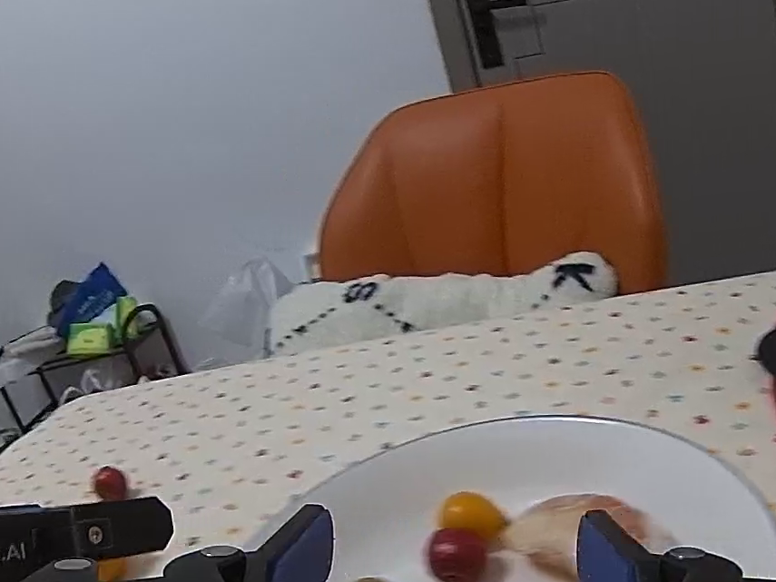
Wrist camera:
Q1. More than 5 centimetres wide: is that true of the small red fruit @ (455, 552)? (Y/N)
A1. N

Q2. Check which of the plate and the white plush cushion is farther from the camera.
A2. the white plush cushion

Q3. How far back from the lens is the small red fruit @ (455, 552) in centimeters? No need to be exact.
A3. about 26 centimetres

